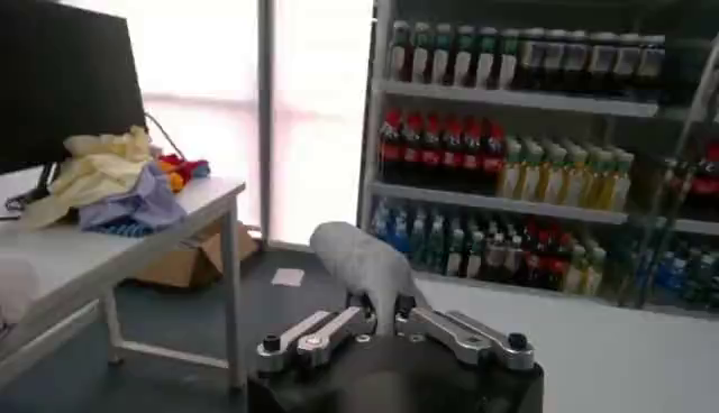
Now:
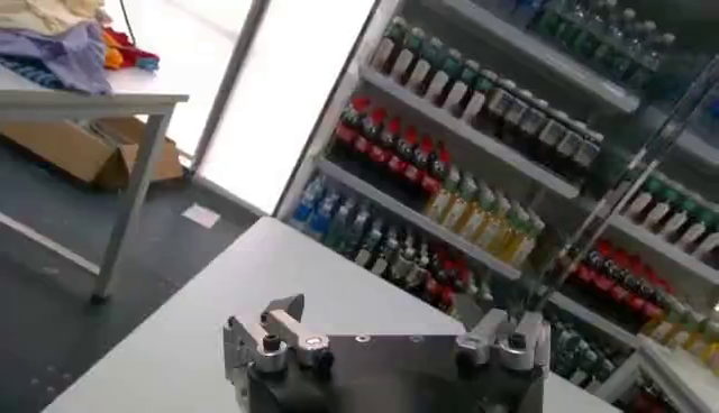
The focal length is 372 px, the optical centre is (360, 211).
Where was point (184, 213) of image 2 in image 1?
[273, 281]
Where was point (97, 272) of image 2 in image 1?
[226, 366]
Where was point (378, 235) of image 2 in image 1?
[460, 233]
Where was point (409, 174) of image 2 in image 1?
[468, 164]
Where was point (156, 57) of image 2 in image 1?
[205, 162]
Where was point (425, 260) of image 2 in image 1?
[517, 240]
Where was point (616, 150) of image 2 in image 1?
[682, 43]
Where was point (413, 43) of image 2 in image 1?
[422, 39]
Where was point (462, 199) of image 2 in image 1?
[532, 165]
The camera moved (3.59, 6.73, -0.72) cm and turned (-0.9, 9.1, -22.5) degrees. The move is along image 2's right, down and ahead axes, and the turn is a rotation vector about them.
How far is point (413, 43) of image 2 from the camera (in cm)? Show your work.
In image 1: (422, 39)
Lens distortion: small
Corrected for the turn = (422, 39) rotated by (0.9, -9.1, 22.5) degrees = (425, 62)
Shift in y = 62 − 43 = 19 px
Pixels from centre = 62 − 211 = -149 px
Depth = (focal length × move down − pixels from centre × move ahead) / shift = (372 × 6.73 − (-149) × (-0.72)) / 19 = (2503.56 − 107.28) / 19 = 2396.28 / 19 = 126.1 cm
